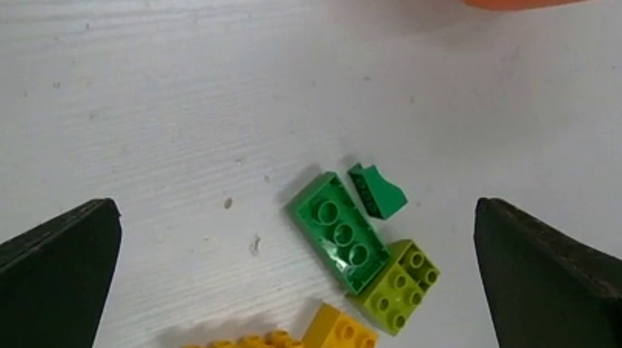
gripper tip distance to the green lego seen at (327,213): 177mm
